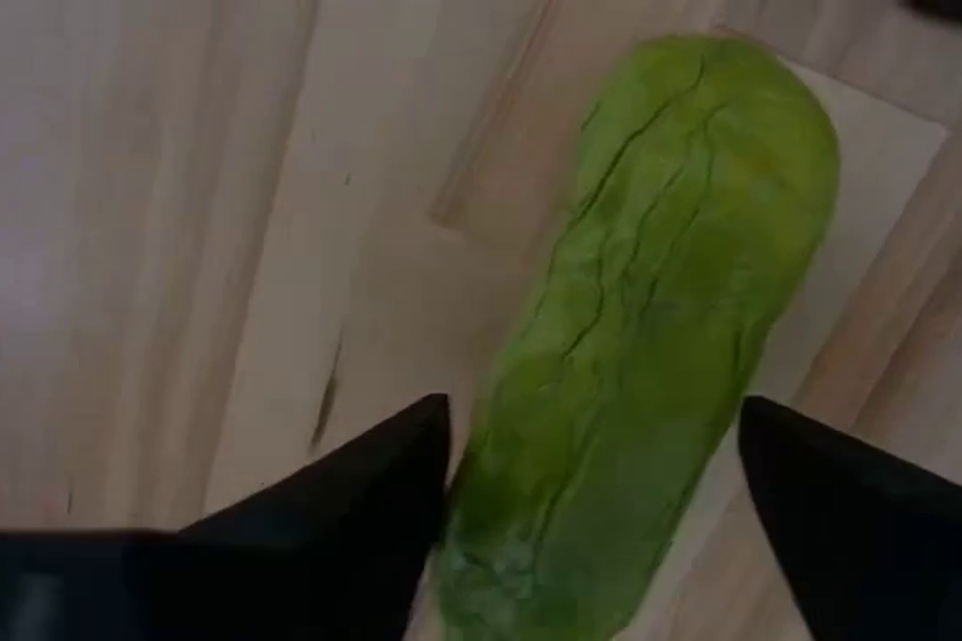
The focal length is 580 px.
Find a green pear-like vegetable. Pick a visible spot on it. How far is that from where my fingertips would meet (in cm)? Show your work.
Where the fingertips would meet: at (606, 427), depth ≈ 11.0 cm
Green pear-like vegetable: at (647, 339), depth ≈ 8.7 cm
Ahead = object depth - fingertip depth = 8.7 - 11.0 = -2.3 cm
Right of the fingertips ≈ 0.4 cm
Down from the fingertips ≈ -1.7 cm
Straight-line distance = √(ahead² + right² + down²) = √((-2.3)² + 0.4² + (-1.7)²) = 2.9 cm
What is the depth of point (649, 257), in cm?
8.6
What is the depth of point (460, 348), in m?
0.115
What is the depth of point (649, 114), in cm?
8.6
